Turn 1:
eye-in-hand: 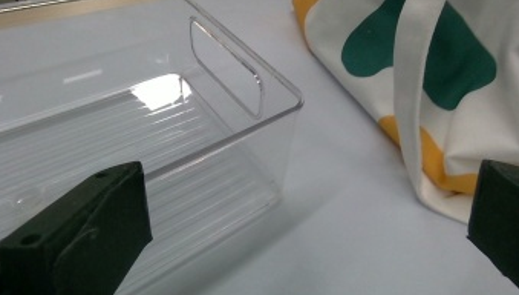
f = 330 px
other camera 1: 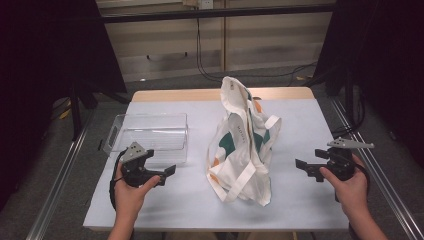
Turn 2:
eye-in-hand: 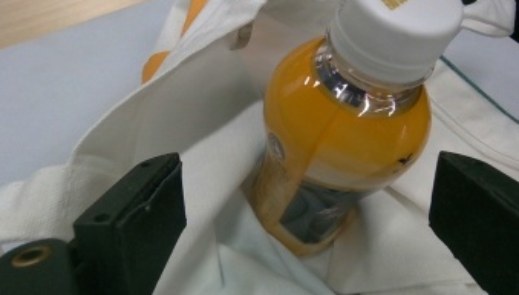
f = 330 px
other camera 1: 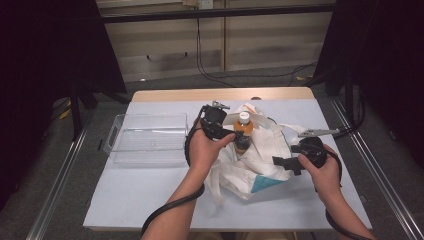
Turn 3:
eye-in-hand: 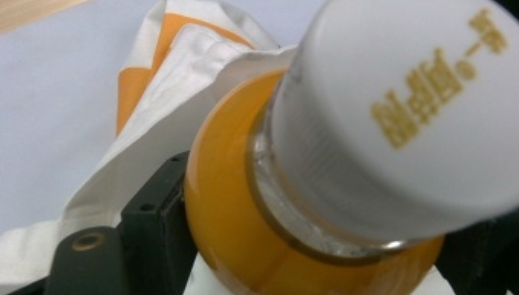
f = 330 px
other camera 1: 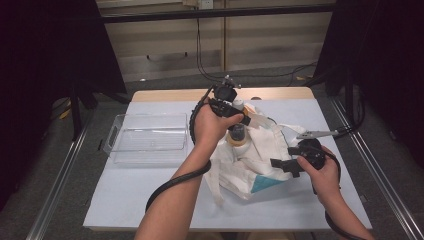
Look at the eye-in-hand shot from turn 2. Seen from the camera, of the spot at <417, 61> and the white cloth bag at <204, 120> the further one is the white cloth bag at <204, 120>.
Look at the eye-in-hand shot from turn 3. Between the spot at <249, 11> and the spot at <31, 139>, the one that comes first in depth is the spot at <31, 139>.
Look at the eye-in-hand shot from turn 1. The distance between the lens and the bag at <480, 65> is 22.2cm.
